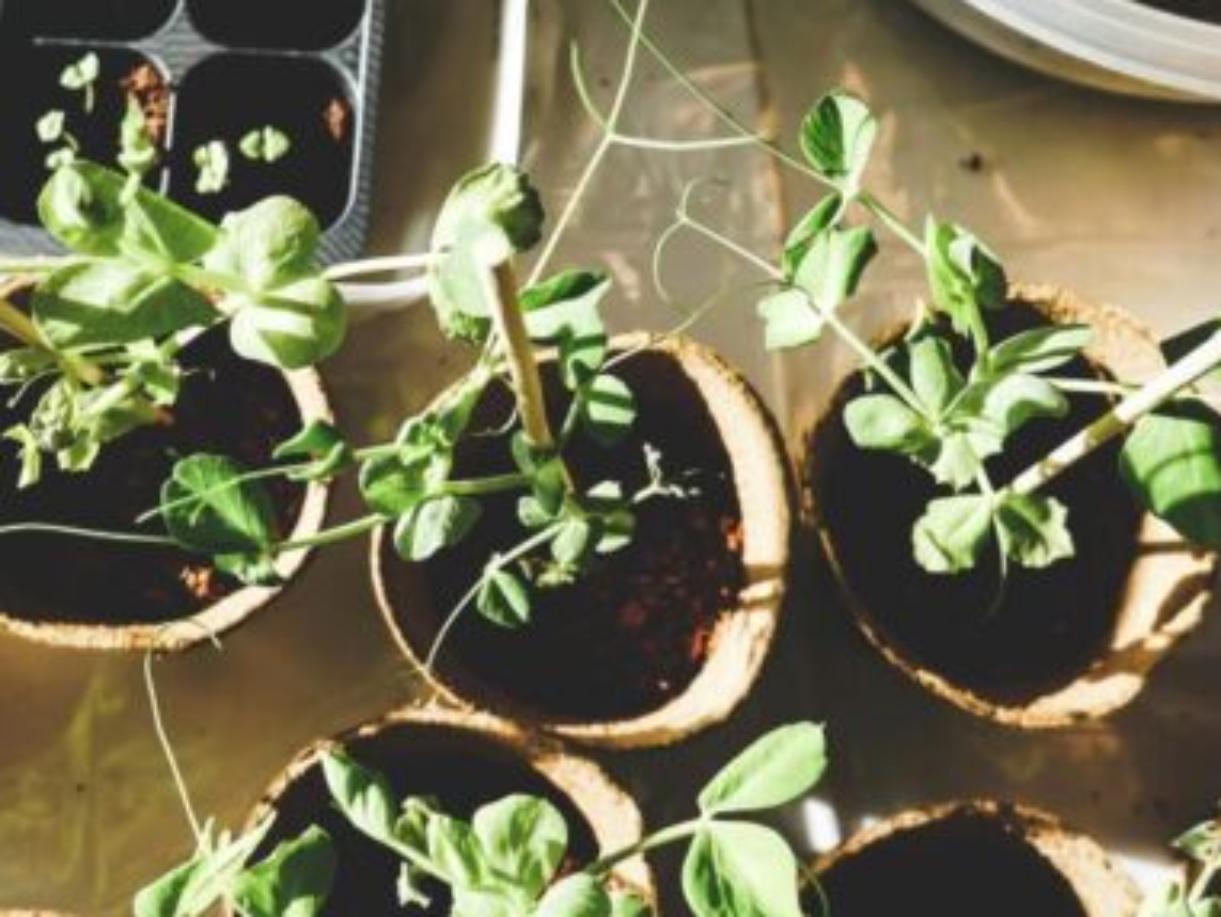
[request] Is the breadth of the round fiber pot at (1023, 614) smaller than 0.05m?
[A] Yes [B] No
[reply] [B]
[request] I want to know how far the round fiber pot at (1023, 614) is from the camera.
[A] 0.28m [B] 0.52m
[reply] [B]
